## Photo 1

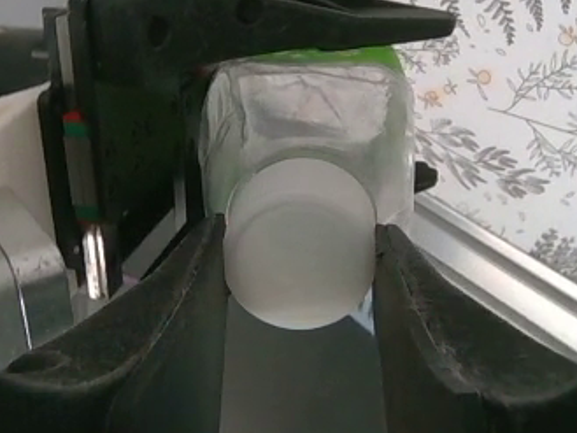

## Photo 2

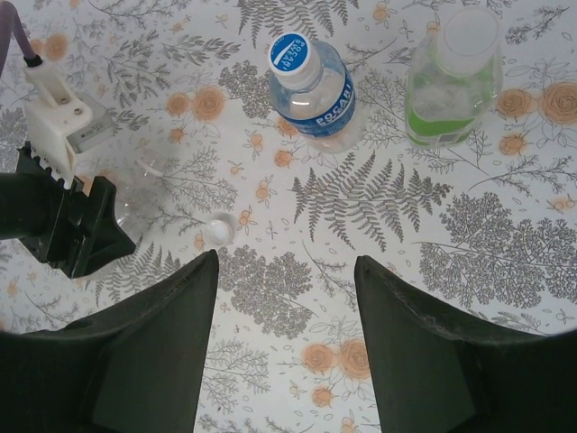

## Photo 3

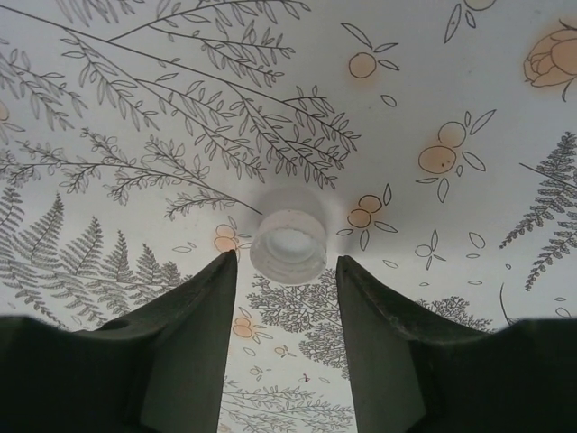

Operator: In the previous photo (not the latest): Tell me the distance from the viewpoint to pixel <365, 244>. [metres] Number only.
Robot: 0.357
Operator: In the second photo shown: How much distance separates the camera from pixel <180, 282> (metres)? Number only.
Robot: 0.106
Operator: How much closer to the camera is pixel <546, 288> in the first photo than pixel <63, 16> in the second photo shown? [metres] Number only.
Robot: 0.084
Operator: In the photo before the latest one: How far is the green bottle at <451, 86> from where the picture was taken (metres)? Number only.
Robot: 0.219
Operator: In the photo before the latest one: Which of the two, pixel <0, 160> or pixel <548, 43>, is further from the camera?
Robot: pixel <0, 160>
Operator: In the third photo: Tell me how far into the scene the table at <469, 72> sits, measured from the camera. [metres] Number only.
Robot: 0.110
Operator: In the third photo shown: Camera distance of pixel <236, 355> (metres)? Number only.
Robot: 0.208
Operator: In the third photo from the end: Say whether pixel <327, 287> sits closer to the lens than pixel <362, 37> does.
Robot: Yes.
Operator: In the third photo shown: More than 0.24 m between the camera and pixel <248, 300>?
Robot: No.
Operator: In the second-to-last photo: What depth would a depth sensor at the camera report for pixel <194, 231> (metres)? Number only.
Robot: 0.412
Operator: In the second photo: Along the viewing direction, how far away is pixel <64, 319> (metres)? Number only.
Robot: 0.456
